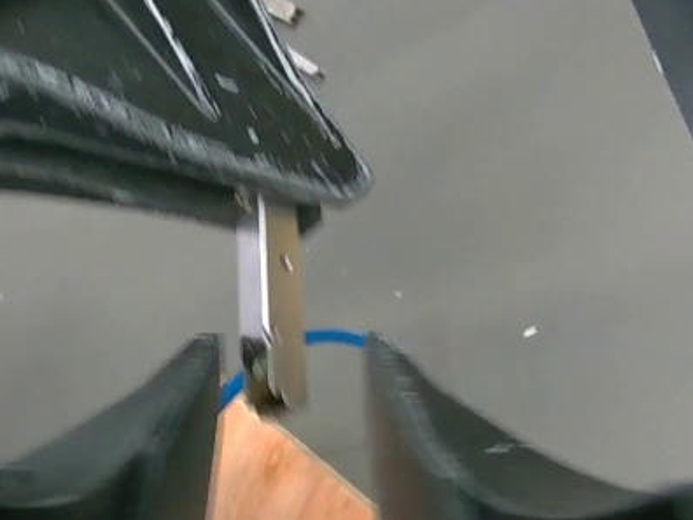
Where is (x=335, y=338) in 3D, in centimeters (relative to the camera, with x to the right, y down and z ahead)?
(-0.9, 5.4, 47.3)

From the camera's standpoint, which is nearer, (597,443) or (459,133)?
(597,443)

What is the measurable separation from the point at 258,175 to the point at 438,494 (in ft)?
0.256

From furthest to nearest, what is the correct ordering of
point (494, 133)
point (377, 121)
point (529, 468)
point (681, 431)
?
point (377, 121) → point (494, 133) → point (681, 431) → point (529, 468)

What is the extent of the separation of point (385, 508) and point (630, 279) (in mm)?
328

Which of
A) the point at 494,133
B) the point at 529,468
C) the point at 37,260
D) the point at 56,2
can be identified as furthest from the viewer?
the point at 37,260

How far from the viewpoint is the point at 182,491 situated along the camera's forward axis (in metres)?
0.100

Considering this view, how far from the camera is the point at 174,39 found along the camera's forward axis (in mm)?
128

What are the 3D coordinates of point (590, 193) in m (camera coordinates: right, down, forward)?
(0.144, -0.039, 0.418)

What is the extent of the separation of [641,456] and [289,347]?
1.068 feet

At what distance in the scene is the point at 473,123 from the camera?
0.457 m

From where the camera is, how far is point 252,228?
14.1cm

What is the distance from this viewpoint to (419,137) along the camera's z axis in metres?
0.473

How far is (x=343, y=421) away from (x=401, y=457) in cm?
38.7

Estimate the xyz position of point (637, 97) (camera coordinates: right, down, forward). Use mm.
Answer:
(169, -95, 413)

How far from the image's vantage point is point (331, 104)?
51.0 centimetres

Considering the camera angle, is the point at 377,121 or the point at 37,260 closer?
the point at 377,121

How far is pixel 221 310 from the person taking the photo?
21.06 inches

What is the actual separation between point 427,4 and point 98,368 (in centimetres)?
40.4

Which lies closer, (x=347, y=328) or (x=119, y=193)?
(x=119, y=193)

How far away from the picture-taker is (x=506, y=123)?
0.447 m

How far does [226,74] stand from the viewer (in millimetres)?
136

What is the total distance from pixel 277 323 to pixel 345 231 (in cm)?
36.4
